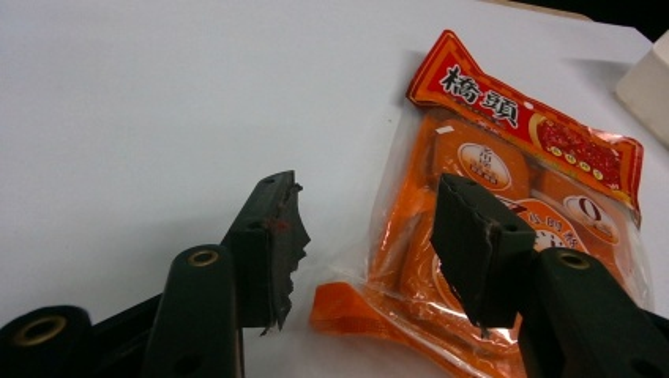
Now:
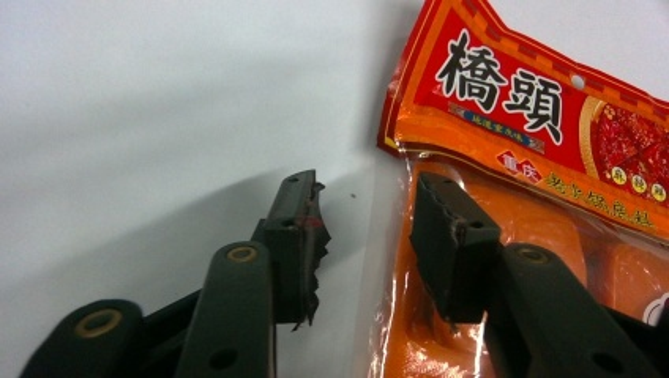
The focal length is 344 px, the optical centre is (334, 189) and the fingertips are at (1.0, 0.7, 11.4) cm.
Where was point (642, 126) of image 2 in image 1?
[573, 134]
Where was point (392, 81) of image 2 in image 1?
[414, 76]
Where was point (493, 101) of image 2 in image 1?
[473, 100]
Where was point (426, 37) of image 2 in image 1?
[434, 61]
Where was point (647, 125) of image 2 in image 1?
[576, 134]
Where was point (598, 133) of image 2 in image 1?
[542, 130]
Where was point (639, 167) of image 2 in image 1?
[571, 151]
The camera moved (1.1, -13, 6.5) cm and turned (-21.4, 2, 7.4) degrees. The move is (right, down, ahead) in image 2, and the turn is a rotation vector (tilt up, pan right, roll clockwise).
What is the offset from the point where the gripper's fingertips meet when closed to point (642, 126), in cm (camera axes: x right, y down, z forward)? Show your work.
Same point in image 1: (573, 134)
Lens distortion: small
Without the rotation = (573, 134) rotated by (21.4, -2, -7.4) degrees = (573, -46)
Disparity in y = -46 − 126 = -172 px
Pixels from centre = -46 − 189 = -235 px
Depth = (focal length × move down − pixels from centre × move ahead) / disparity = (344 × (-13) − (-235) × 6.5) / (-172) = (-4472 − (-1527.5)) / (-172) = -2944.5 / (-172) = 17.1 cm
Right of the camera ≈ 15.5 cm
Down from the camera ≈ -3.2 cm
From the fingertips = (right, down, depth) − fingertips = (15.5, -3.2, 17.1) − (1.0, 0.7, 11.4) = (14.5, -3.9, 5.7) cm
Would closing now pinch that exact spot? no
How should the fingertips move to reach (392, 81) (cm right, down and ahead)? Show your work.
Same point in image 1: (414, 76)
Lens distortion: small
Without the rotation = (414, 76) rotated by (21.4, -2, -7.4) degrees = (391, -105)
Disparity in y = -105 − 81 = -186 px
Pixels from centre = -105 − 189 = -294 px
Depth = (focal length × move down − pixels from centre × move ahead) / disparity = (344 × (-13) − (-294) × 6.5) / (-186) = (-4472 − (-1911)) / (-186) = -2561 / (-186) = 13.8 cm
Right of the camera = (x − centre x) × depth / focal length = (392 − 334) × 13.8 / 344 = 2.3 cm
Down from the camera = (y − centre y) × depth / focal length = (81 − 189) × 13.8 / 344 = -4.3 cm
From the fingertips = (right, down, depth) − fingertips = (2.3, -4.3, 13.8) − (1.0, 0.7, 11.4) = (1.3, -5.0, 2.4) cm
Would closing now pinch that exact spot? no
